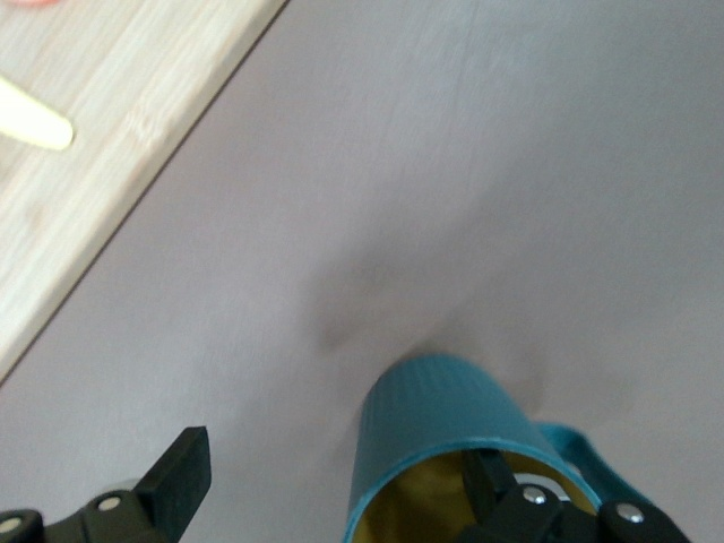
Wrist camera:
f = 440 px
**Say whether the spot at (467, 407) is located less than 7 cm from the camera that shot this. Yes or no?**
No

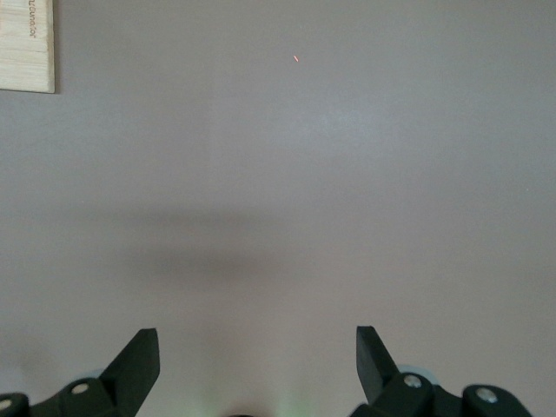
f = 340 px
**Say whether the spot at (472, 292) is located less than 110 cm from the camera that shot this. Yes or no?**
Yes

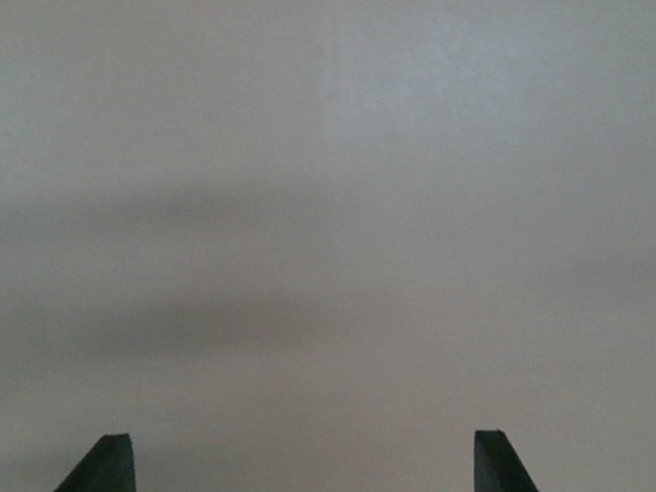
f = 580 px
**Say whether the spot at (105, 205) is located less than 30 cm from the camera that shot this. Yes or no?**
No

